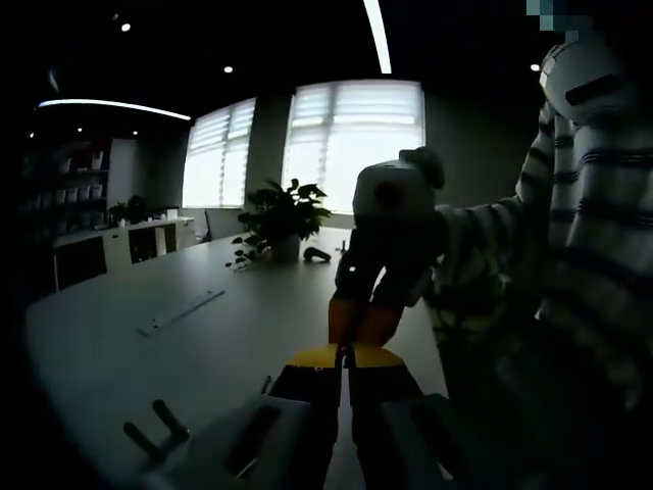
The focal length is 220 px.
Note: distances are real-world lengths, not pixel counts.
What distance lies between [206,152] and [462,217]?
4.18m

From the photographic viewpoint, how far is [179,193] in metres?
3.34

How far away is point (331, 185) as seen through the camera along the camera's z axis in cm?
256.9

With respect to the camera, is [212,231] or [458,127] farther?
[458,127]

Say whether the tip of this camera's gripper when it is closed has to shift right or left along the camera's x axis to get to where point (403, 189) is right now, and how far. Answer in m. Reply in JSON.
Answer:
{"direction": "right", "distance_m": 0.048}

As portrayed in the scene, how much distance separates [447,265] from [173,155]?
515.9cm

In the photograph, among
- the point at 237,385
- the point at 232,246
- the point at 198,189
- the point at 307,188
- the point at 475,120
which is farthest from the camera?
the point at 198,189

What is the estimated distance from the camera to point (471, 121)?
1.89m

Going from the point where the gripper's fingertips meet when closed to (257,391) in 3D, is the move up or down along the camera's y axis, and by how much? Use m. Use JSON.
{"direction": "down", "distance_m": 0.147}

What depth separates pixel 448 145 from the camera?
80.91 inches

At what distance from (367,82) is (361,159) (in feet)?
3.68

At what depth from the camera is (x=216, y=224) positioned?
152.2 cm

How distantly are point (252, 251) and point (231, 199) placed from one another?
2.81m

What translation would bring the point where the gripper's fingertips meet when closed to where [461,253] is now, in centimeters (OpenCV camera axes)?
(13.9, -5.5, 11.3)

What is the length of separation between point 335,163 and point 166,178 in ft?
12.61

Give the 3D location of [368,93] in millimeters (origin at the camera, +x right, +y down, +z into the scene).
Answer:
(349, -1979, 2203)

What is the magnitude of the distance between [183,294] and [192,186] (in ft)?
12.67

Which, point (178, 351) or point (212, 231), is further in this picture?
point (212, 231)

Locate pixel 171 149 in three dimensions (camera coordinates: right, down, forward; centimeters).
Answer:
(-366.3, -217.9, 323.9)

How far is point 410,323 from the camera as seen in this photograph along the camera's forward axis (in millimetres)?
479

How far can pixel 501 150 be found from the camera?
1851 millimetres

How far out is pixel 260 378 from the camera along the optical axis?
0.28m

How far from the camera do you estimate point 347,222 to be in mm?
2586

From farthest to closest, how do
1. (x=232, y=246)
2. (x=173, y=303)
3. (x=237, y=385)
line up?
(x=232, y=246) > (x=173, y=303) > (x=237, y=385)

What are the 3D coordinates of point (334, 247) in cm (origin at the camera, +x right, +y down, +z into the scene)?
(-4.0, -1.6, 124.0)

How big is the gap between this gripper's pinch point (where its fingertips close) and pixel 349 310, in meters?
0.04
